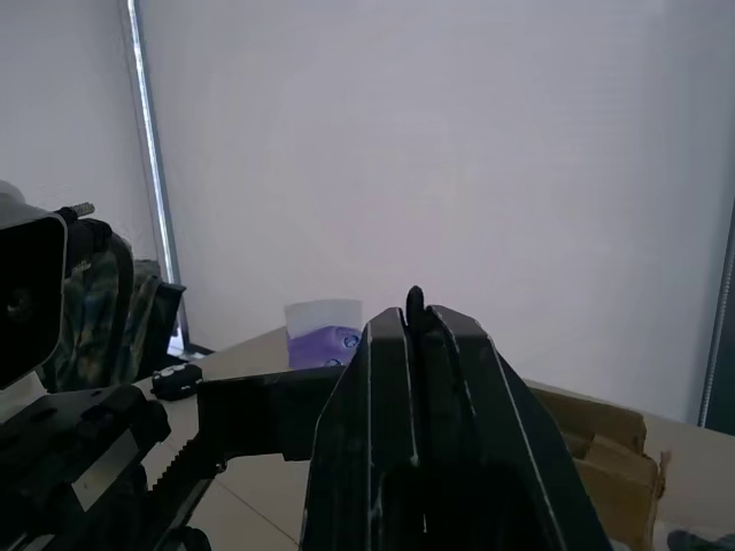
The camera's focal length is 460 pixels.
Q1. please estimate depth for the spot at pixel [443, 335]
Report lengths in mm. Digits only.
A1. 75

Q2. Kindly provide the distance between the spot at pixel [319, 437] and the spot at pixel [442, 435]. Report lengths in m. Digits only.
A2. 0.017

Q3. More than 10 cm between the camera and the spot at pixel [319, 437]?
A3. no

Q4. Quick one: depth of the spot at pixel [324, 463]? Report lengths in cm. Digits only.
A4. 6.1

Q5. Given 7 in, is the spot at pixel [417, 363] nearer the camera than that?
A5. yes

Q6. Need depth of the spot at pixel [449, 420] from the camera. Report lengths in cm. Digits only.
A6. 6.3

